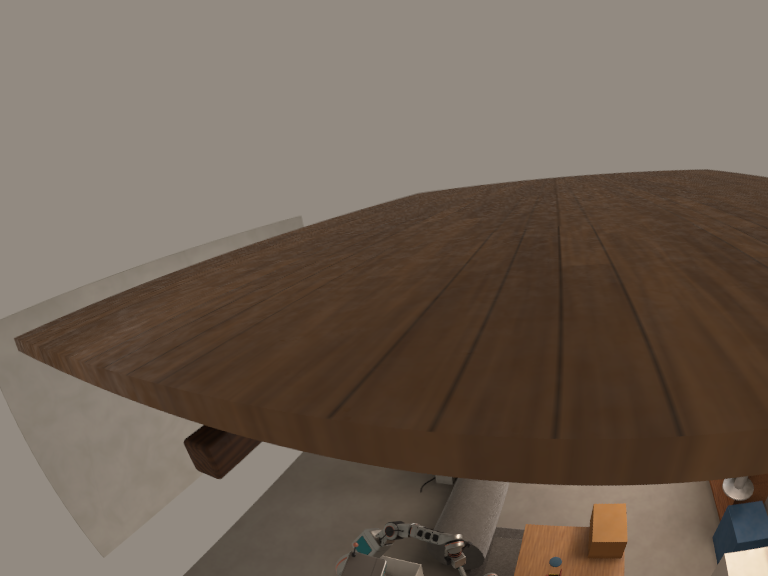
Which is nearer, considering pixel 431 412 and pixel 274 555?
pixel 431 412

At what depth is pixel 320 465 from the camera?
4.367 m

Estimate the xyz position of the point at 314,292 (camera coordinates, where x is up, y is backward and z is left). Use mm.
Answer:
(-11, -988, 175)

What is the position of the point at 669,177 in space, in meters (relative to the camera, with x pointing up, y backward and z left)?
(1.035, -2.943, -2.675)

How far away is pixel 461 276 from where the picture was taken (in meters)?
0.894

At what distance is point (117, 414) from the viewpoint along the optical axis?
11.229 feet

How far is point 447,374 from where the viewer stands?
47.4 cm

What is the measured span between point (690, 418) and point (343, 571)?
5.206 ft

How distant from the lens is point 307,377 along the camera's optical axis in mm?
531

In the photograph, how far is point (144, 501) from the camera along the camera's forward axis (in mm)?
3513

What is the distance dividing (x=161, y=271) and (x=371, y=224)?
3063 millimetres

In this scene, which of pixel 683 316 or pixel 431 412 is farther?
pixel 683 316

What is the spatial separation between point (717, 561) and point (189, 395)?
380.4 cm

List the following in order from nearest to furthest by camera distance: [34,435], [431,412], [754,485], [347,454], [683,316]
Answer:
[431,412]
[347,454]
[683,316]
[754,485]
[34,435]

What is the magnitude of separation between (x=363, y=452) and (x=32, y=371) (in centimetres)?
396.5

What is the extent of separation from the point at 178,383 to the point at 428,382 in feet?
1.316

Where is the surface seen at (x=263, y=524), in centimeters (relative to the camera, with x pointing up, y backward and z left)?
(-245.1, -347.3, 124.9)

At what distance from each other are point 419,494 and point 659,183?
360.4 centimetres

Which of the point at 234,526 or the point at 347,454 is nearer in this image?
the point at 347,454

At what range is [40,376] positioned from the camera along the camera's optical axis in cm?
267.9

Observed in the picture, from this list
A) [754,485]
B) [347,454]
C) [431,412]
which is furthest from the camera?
[754,485]

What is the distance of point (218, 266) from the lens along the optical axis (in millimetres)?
1844

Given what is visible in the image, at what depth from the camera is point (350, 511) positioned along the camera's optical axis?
11.699 feet
